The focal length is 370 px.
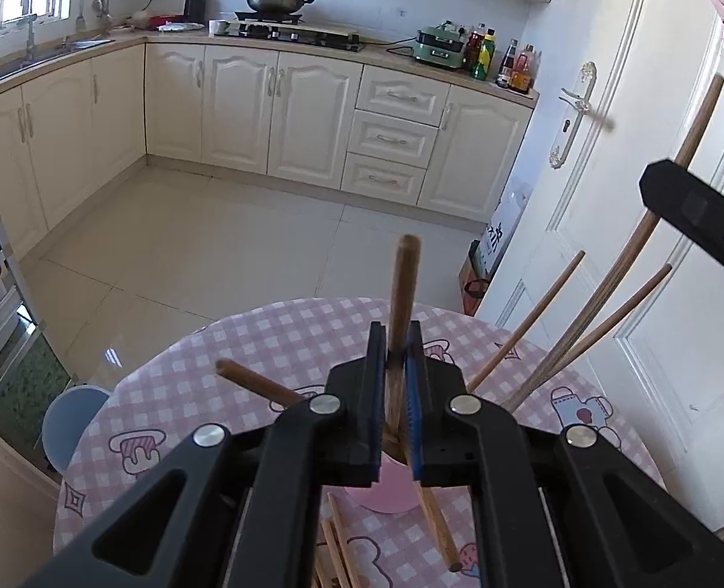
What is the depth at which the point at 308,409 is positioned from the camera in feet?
0.269

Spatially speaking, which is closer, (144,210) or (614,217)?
(614,217)

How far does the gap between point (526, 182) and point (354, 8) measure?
1418 millimetres

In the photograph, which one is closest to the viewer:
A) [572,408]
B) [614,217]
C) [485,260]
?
[572,408]

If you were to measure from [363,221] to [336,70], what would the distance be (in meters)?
0.734

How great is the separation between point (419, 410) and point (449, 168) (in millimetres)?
1784

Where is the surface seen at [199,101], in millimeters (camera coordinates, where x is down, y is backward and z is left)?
(-938, -1588, 852)

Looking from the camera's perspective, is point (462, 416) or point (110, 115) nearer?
point (462, 416)

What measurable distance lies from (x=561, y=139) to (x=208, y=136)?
170.9cm

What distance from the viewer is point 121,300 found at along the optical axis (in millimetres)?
1177

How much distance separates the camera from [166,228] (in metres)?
1.504

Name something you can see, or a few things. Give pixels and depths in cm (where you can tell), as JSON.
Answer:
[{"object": "pink cup", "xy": [386, 495], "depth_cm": 25.1}, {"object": "blue stool", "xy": [72, 428]}, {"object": "white door", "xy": [665, 350], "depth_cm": 40.4}, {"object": "pink checked cloth", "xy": [247, 350], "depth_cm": 34.6}]

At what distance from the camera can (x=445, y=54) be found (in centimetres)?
142.4

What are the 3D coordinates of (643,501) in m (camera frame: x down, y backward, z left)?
(0.041, -0.046, -0.049)

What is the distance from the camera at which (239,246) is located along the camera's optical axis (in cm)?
151.4

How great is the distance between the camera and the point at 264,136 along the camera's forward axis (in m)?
1.702

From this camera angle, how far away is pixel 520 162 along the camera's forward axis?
1.531 meters

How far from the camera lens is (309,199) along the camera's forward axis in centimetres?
187.2
